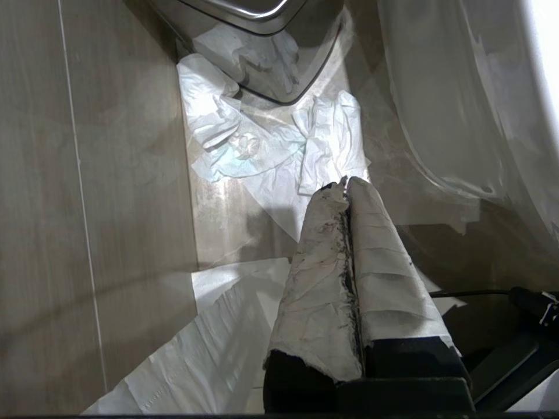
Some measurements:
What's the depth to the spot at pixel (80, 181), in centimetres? 36.4
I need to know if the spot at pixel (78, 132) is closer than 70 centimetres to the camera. Yes.
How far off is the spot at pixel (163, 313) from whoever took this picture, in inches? 19.8
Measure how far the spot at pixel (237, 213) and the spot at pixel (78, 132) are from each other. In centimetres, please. 29.0
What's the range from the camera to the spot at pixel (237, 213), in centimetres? 62.1
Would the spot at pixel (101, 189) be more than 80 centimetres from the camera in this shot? No.
